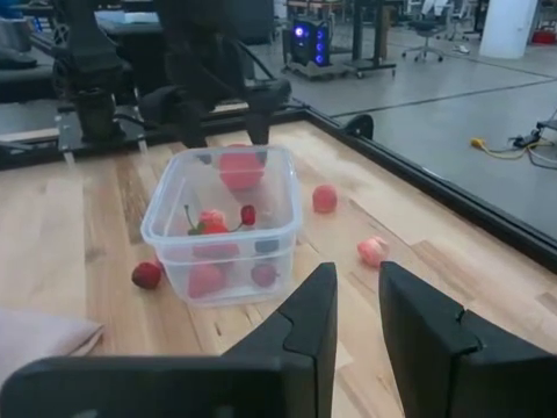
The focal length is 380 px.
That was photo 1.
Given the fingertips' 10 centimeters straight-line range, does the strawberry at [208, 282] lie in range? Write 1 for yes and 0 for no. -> 0
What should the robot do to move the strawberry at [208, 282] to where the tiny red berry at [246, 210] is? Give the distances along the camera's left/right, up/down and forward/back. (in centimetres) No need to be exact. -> right 1 centimeter, up 6 centimeters, forward 12 centimeters
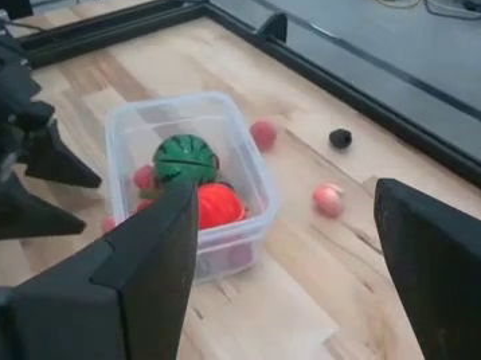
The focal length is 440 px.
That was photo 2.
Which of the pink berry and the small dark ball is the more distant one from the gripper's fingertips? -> the small dark ball
